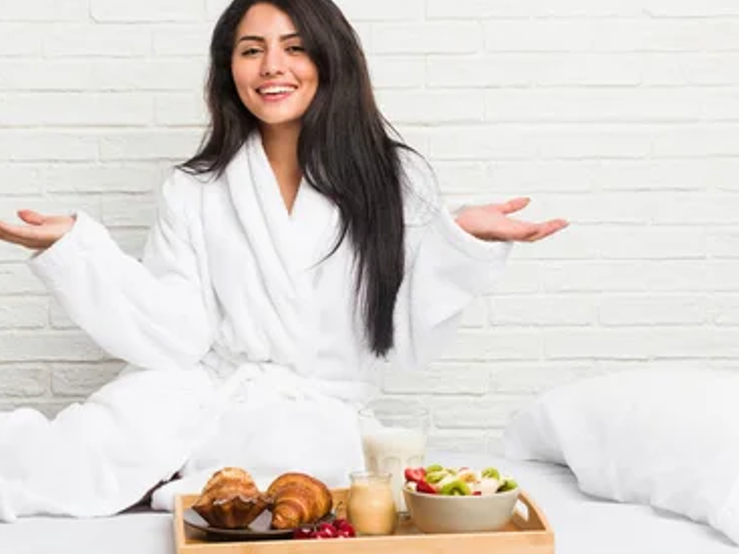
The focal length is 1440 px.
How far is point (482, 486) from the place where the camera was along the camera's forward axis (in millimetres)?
2078

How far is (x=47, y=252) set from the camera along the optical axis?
8.20ft

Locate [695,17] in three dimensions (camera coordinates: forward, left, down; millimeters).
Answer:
(3255, -733, -584)

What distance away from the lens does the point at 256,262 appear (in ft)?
8.88

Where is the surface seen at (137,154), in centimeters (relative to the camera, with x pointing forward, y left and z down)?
(322, 52, -28)

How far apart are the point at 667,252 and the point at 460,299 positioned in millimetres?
758

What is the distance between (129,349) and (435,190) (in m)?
0.68

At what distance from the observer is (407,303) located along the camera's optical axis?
2.79 m

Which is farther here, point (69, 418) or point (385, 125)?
point (385, 125)

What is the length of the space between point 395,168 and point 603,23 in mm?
726

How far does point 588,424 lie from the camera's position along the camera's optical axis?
251 centimetres

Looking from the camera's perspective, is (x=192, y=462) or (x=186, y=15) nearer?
(x=192, y=462)

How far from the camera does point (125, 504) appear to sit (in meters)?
2.36

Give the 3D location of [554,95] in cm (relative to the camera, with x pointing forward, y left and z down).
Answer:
(326, -42, -41)

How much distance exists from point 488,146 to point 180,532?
59.7 inches

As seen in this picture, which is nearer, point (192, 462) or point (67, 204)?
point (192, 462)

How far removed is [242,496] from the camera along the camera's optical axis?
2.03m

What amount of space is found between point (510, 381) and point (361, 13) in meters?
0.90

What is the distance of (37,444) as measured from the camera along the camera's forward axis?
7.76 feet

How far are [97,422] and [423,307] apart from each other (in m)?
0.68

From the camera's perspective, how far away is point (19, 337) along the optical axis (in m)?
3.25
